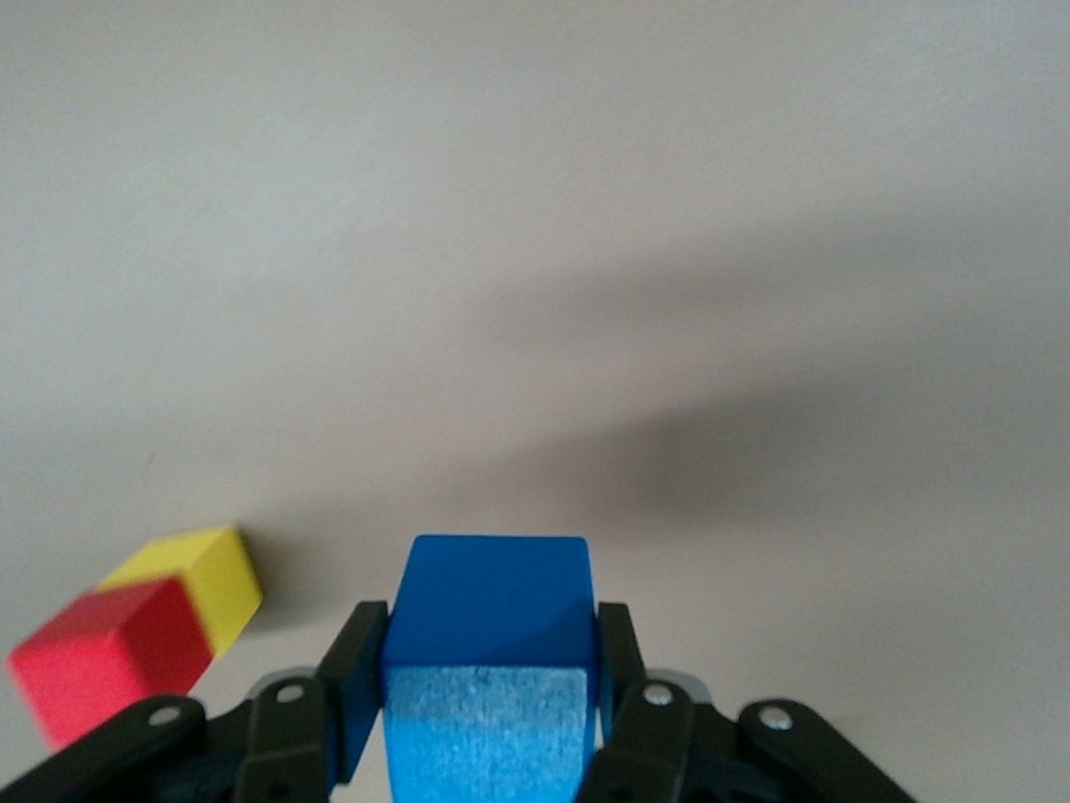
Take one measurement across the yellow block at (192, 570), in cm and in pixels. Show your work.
Real size: about 6.5 cm
Opposite edges: (148, 545), (256, 608)
Size in the image = sqrt((256 - 148)^2 + (608 - 545)^2) = 125 px
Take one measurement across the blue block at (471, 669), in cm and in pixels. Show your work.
Real size: about 4.4 cm
Opposite edges: (382, 669), (596, 669)
Size in the image = 596 - 382 = 214 px
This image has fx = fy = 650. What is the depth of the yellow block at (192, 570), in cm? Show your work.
Depth = focal length * real size / size in the image = 650 * 6.5 / 125 = 33.8 cm
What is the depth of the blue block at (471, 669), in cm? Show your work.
Depth = focal length * real size / size in the image = 650 * 4.4 / 214 = 13.4 cm
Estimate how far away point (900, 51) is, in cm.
28.4
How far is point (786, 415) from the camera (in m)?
0.33
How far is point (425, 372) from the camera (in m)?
0.32
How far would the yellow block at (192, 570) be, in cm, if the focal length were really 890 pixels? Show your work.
Depth = focal length * real size / size in the image = 890 * 6.5 / 125 = 46.3 cm
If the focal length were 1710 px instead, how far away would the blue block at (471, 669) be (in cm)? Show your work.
Depth = focal length * real size / size in the image = 1710 * 4.4 / 214 = 35.2 cm
